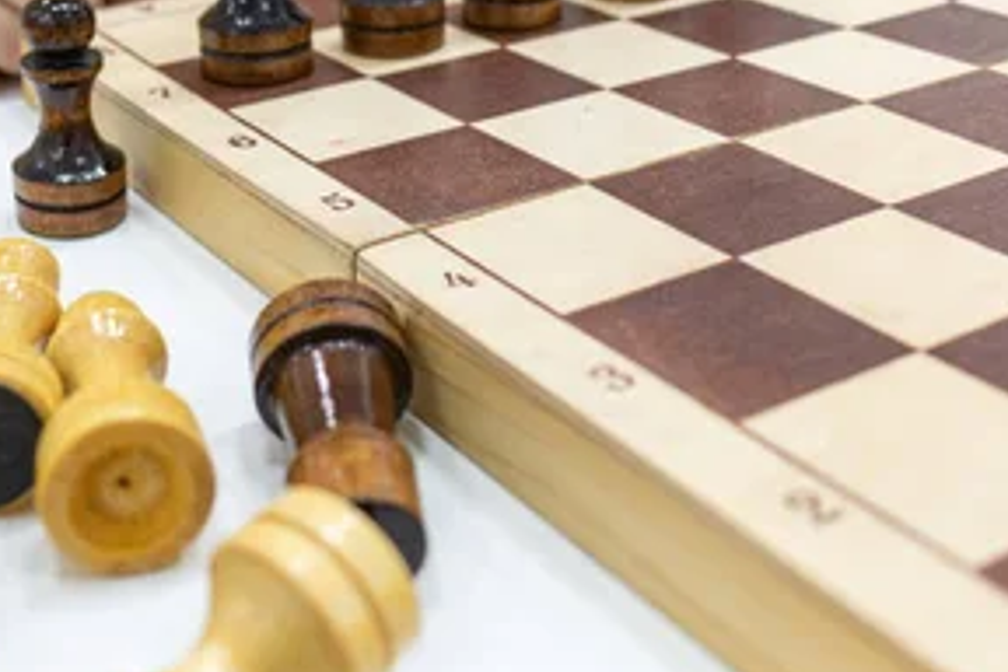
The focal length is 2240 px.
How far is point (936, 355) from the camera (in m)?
0.396
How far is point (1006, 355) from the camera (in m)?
0.395
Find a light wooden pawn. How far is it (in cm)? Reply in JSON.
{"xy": [120, 446], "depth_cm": 36.8}
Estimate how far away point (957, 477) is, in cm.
35.9
